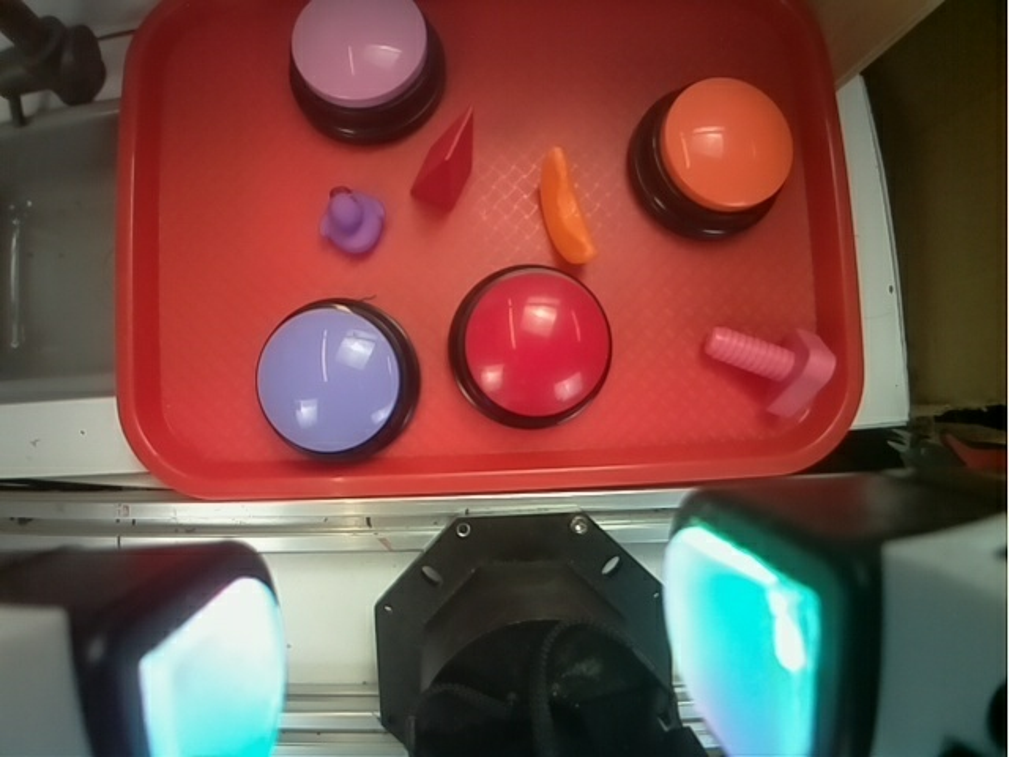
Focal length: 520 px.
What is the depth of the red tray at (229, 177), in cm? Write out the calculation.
Real span ≈ 40.3 cm
Edges: (119, 249), (853, 249)
Span in the image = 853 − 119 = 734 px
Distance = focal length × real span / span in the image = 520 × 40.3 / 734 = 28.6 cm
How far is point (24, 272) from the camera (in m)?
0.279
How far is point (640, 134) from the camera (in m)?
0.278
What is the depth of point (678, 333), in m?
0.287
